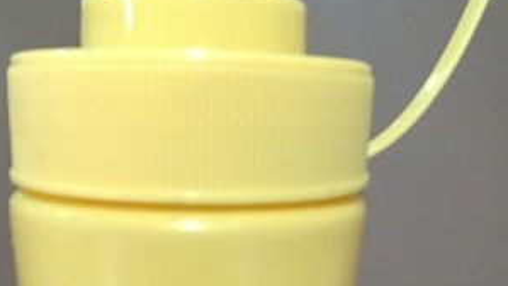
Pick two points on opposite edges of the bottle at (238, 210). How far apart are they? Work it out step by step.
Real size ~ 4.6 cm
Edge pixels: (11, 210), (362, 210)
Apparent size = 362 - 11 = 351 px
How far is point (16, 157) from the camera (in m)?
0.08
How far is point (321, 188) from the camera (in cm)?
8.1
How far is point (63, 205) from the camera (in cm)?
7.9
